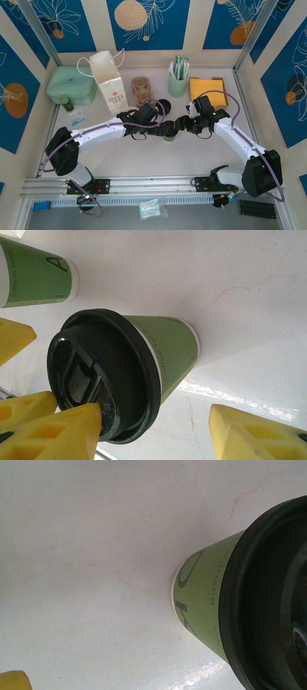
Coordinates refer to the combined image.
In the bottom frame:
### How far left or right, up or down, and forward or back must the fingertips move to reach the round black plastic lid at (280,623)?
That's 3.3 cm right, 2.0 cm up and 0.7 cm forward.

